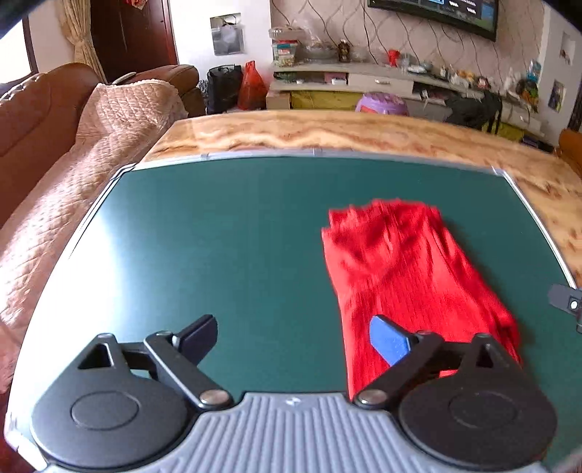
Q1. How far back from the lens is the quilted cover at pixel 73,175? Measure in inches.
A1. 28.9

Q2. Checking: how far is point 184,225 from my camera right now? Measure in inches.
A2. 15.0

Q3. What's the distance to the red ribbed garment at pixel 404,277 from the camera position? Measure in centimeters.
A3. 28.0

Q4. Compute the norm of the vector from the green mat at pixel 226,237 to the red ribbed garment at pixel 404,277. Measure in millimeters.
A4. 234

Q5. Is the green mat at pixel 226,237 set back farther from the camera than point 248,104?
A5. no

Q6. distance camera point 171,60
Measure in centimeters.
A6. 171.0

